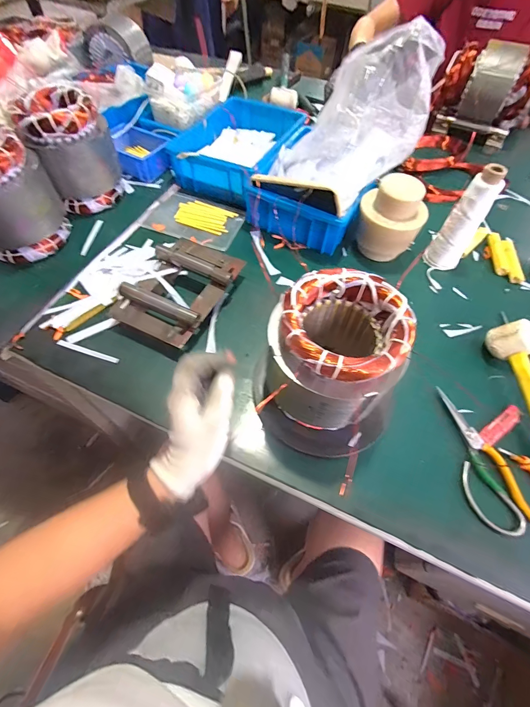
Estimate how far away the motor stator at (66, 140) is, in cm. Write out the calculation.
Opposite edges: (31, 90), (110, 208)
Physical span ≈ 26.4 cm
Span in pixels = √((110 − 31)² + (208 − 90)²) = 142 px
Focal length ≈ 330 px
Depth = focal length × physical span ÷ span in pixels = 330 × 26.4 ÷ 142 = 61.4 cm
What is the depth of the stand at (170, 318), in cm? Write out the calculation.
Opposite edges: (207, 247), (140, 334)
Physical span ≈ 17.7 cm
Span in pixels = √((207 − 140)² + (334 − 247)²) = 110 px
Depth = focal length × physical span ÷ span in pixels = 330 × 17.7 ÷ 110 = 53.1 cm
